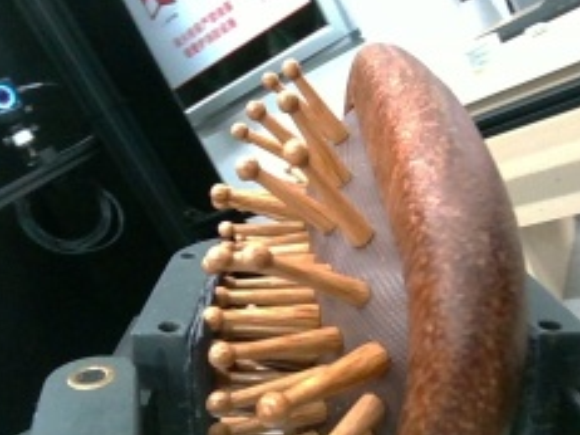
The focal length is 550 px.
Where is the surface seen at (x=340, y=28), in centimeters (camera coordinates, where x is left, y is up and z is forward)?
(-11.6, 43.5, 129.0)

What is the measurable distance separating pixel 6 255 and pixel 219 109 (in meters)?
0.664

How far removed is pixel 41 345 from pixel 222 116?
0.767 m

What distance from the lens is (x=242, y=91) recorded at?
58.12 inches

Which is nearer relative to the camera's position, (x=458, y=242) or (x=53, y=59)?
(x=458, y=242)

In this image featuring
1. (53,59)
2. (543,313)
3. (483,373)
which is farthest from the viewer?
(53,59)

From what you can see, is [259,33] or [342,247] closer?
[342,247]

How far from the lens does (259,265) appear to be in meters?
0.087

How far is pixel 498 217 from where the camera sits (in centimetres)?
6.9

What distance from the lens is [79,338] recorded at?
1.348 m

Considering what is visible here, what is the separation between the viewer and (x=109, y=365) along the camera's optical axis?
77mm

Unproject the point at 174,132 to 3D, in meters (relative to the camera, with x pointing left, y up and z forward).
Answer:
(0.294, 0.215, 1.400)

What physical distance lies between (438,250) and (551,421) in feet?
0.124

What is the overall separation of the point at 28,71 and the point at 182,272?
143.5 centimetres

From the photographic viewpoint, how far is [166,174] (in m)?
1.462

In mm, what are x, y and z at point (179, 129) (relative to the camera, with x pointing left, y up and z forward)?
(279, 220, 1391)

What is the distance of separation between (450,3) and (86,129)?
1037 mm

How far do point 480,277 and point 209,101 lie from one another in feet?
4.959

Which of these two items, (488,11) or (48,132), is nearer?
(48,132)

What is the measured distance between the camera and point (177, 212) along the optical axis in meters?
1.461

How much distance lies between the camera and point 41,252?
132.3 centimetres

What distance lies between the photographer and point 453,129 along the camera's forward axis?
7.7 cm

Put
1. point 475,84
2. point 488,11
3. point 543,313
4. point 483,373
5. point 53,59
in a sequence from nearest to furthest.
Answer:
point 483,373 → point 543,313 → point 475,84 → point 53,59 → point 488,11
